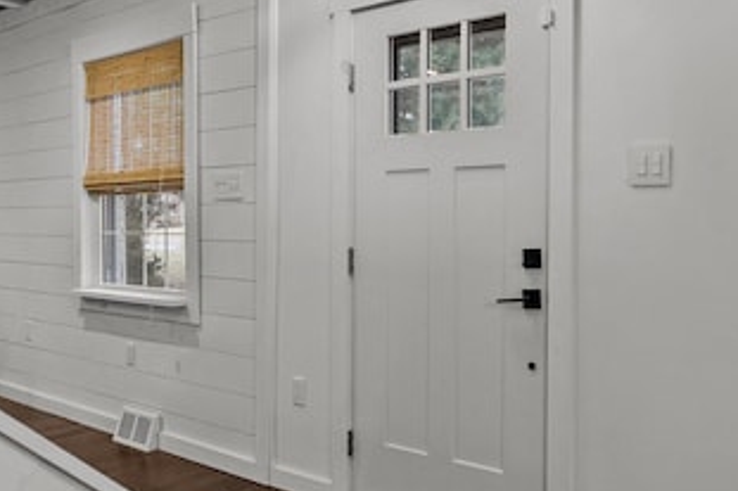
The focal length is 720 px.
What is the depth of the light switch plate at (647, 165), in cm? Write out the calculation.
Edge pixels: (627, 165), (672, 165)
Real size ≈ 14.8 cm
Apparent size = 672 - 627 = 45 px
Depth = focal length · real size / apparent size = 720 · 14.8 / 45 = 236.8 cm
